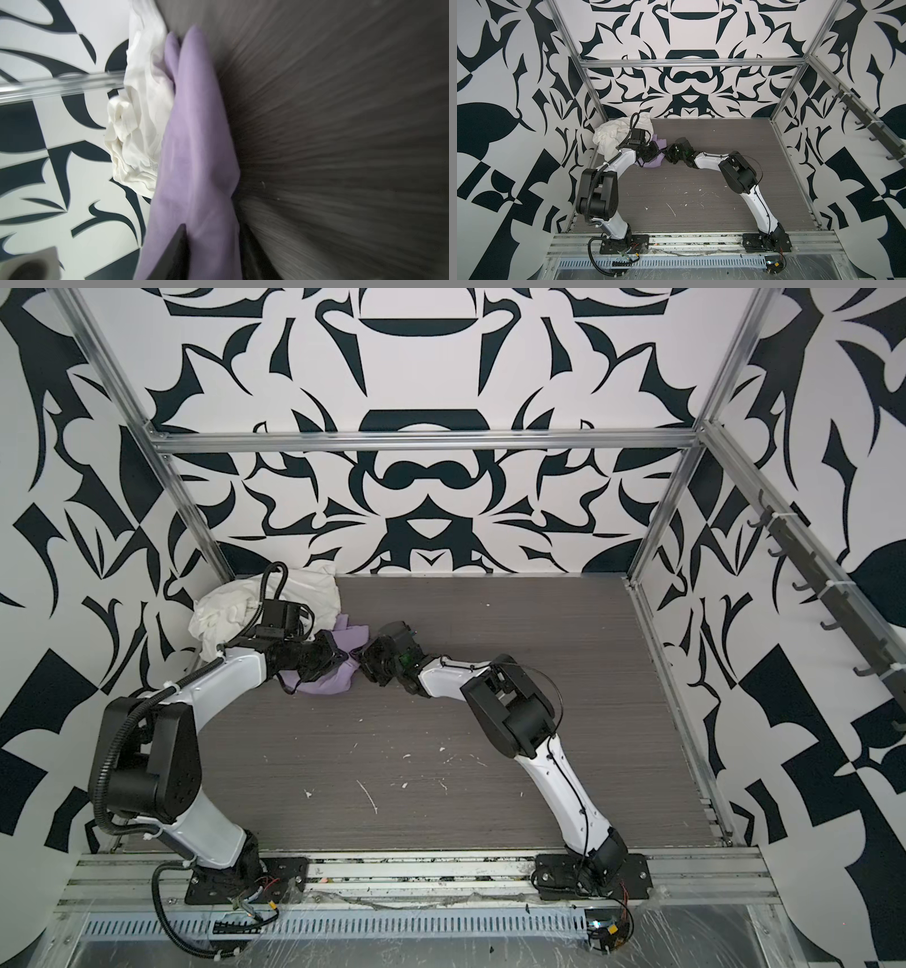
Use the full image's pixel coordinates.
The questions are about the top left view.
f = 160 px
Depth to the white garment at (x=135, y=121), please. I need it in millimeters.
213 mm.
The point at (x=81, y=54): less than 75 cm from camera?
Yes.
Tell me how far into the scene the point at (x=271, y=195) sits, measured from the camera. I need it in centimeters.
10.0 cm.
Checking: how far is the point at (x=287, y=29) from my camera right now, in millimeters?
63 mm.
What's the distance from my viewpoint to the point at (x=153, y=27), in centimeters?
18.7 cm.
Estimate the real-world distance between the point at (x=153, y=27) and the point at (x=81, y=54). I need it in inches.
12.5 in.
